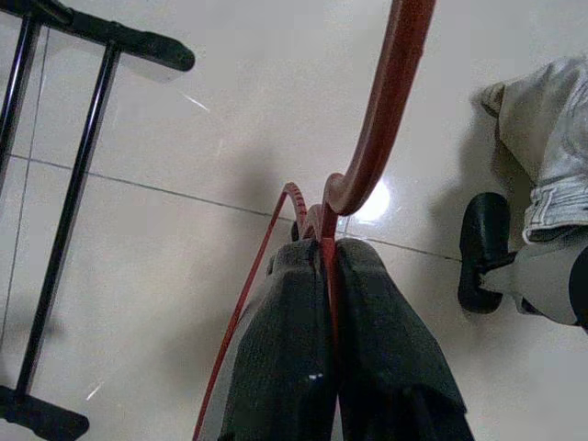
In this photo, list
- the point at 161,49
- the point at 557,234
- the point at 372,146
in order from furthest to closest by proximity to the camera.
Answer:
1. the point at 161,49
2. the point at 557,234
3. the point at 372,146

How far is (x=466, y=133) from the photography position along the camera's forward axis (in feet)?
1.932

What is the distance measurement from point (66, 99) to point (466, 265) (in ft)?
2.340

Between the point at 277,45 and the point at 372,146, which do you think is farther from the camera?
the point at 277,45

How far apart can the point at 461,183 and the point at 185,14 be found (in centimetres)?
51.4

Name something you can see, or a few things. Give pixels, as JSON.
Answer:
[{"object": "red hanger", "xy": [386, 100]}]

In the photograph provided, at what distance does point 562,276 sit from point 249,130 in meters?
0.454

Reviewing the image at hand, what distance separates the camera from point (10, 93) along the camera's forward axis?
601 millimetres

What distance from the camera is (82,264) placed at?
0.646m

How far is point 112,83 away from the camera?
1.982 ft

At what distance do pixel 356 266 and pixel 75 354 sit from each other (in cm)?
74.6

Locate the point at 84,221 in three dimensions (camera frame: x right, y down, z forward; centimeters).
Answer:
(-36.7, 0.5, 63.9)

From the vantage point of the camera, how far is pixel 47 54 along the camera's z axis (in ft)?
2.020

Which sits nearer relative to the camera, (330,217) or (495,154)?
(330,217)

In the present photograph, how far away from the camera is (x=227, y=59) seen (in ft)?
1.919

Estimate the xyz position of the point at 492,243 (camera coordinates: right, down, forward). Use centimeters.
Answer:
(29.8, 3.8, 56.5)

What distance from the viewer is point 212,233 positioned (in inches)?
24.61

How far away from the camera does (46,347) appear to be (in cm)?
65.6
